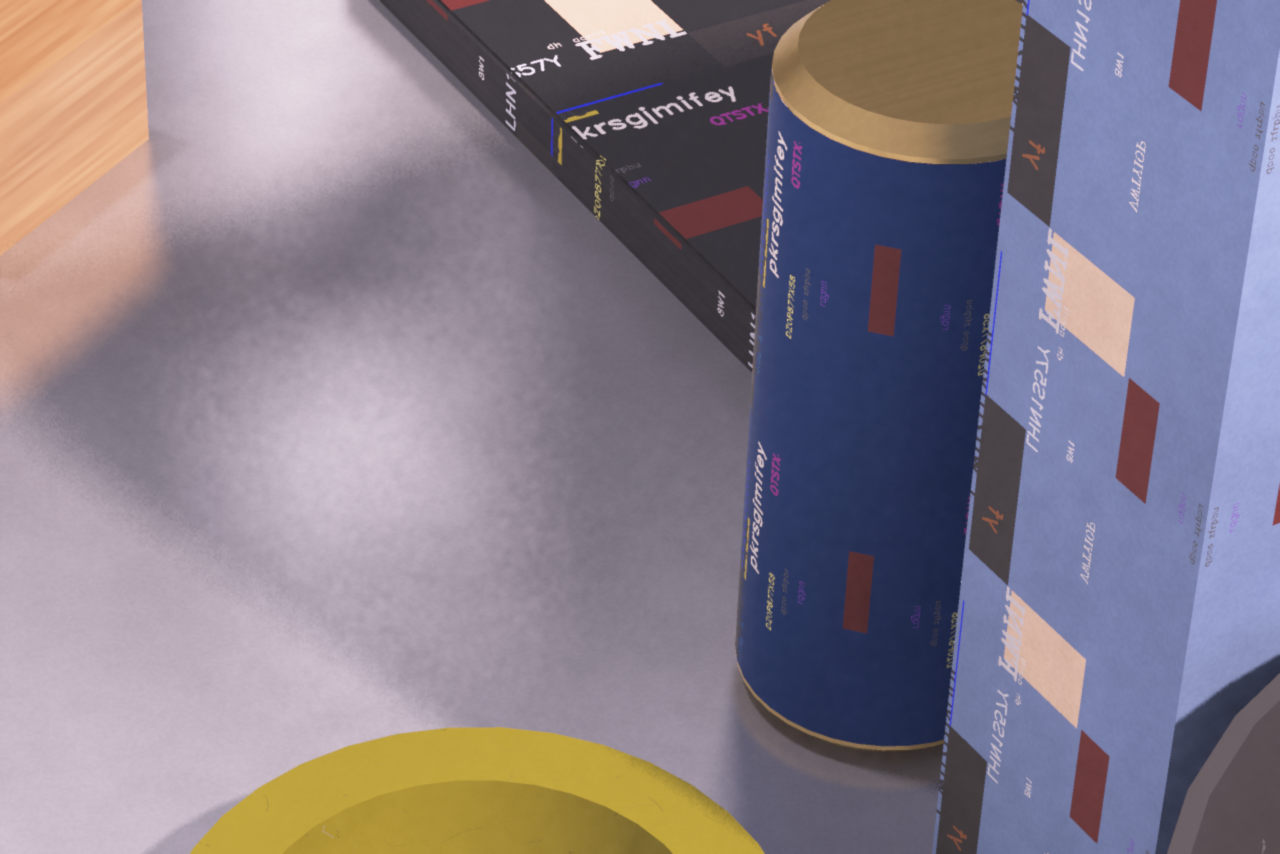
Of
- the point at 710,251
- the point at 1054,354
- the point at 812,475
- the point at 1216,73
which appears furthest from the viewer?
the point at 710,251

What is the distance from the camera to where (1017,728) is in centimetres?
59.3

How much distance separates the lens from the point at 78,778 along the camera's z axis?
68.3 cm

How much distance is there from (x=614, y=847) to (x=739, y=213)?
0.197 m

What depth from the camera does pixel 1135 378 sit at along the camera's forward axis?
1.760 feet

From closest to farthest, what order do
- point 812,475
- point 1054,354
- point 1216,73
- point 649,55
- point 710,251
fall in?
point 1216,73 < point 1054,354 < point 812,475 < point 710,251 < point 649,55

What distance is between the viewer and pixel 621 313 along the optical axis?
803 millimetres

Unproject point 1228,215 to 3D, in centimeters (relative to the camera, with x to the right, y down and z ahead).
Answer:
(7.7, -2.8, 50.6)

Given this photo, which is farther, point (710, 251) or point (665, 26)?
point (665, 26)

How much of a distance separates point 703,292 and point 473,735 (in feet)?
0.539

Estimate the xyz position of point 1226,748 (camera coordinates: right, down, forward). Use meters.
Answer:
(0.080, 0.044, 0.525)

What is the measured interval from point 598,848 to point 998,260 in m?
0.147

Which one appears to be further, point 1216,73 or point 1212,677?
point 1212,677

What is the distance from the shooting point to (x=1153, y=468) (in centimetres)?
53.9

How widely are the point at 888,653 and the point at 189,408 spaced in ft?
0.558

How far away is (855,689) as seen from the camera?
682mm

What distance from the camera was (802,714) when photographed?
2.267ft

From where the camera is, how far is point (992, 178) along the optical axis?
0.618 metres

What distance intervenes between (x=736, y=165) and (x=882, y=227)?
0.200 meters

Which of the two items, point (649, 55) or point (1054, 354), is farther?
point (649, 55)

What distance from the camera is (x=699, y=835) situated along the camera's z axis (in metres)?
0.641

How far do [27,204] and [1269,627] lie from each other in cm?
35.0

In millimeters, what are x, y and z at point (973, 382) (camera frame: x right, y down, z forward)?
(56, -7, 643)
